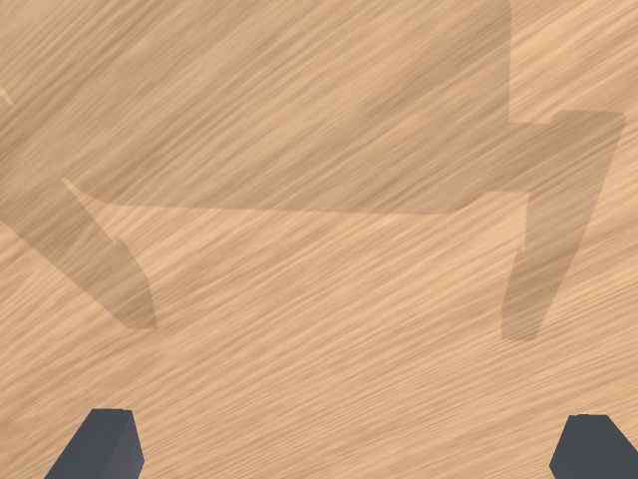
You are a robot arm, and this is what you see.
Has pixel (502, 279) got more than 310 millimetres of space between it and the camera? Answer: No.
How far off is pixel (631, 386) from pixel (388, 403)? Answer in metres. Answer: ~0.083 metres.
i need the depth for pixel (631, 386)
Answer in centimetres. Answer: ~15.3 centimetres.
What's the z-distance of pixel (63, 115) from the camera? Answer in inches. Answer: ~4.3 inches.
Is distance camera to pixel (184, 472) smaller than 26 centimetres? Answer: Yes.
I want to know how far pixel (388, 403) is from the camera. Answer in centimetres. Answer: ~15.8 centimetres.
